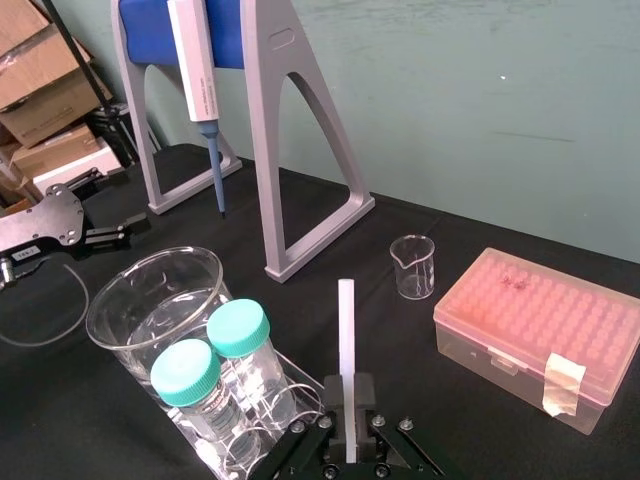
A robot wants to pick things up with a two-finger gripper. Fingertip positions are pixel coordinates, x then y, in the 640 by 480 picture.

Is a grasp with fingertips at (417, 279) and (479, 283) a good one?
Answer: No

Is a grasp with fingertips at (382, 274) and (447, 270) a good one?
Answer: Yes

